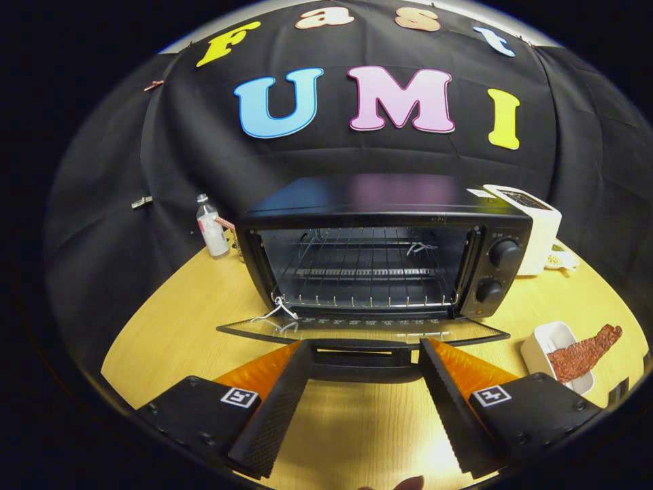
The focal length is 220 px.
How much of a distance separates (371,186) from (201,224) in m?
0.432

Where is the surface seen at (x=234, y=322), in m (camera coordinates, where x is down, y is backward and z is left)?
(0.142, -0.326, 0.157)

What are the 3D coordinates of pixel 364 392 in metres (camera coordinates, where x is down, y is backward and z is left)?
(0.191, -0.198, -0.034)

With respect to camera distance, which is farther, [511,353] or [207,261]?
[207,261]

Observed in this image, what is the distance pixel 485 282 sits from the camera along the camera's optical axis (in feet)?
0.688

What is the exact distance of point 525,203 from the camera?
303 mm

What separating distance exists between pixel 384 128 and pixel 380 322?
0.672 metres

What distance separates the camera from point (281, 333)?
0.297 m

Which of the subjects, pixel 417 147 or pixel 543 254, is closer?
pixel 543 254

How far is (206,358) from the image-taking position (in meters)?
0.260

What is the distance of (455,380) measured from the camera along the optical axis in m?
0.073

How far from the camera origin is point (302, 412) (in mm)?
184

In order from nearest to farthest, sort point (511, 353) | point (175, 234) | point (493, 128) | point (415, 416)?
point (415, 416), point (511, 353), point (493, 128), point (175, 234)

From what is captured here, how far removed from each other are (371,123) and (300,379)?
2.534ft

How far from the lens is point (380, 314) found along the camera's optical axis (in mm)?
281

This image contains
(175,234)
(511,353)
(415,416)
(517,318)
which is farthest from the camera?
(175,234)

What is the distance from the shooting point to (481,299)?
0.215 m

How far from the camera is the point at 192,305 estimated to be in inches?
14.77

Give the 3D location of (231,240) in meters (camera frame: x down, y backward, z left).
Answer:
(-0.017, -0.627, 0.286)

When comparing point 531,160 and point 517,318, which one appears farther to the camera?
point 531,160

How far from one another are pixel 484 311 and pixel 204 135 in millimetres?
1018

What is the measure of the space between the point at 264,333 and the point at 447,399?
284 mm

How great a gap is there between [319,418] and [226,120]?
3.186 feet
